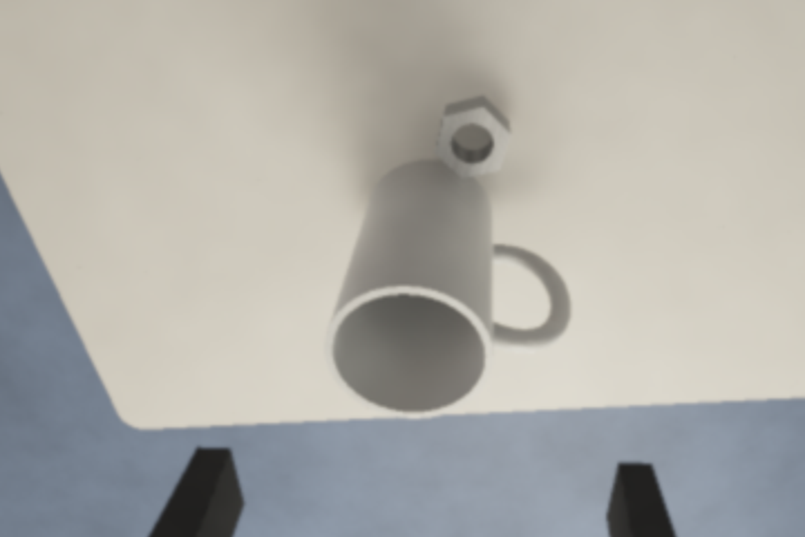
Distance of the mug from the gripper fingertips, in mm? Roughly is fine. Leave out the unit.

214

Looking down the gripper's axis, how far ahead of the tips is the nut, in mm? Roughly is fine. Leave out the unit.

231

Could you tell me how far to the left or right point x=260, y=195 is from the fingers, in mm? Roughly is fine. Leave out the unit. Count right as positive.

-108

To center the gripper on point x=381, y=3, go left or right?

left

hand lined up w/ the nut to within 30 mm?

No.

